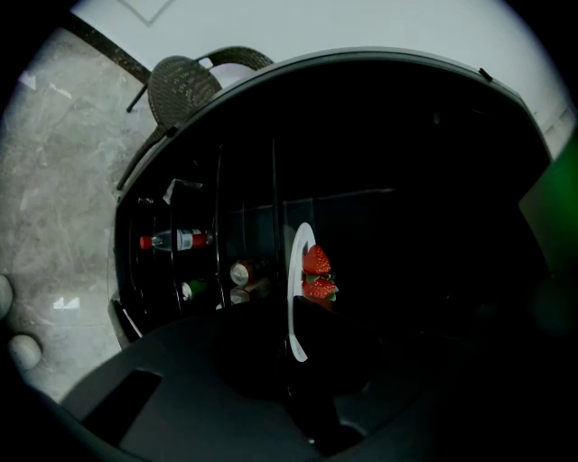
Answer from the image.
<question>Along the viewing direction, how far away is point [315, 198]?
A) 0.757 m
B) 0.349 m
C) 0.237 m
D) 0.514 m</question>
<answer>B</answer>
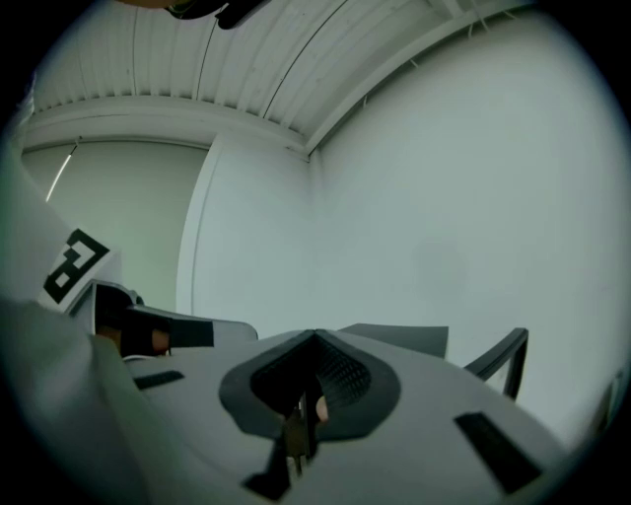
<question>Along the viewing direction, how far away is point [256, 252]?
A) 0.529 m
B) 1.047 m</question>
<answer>B</answer>
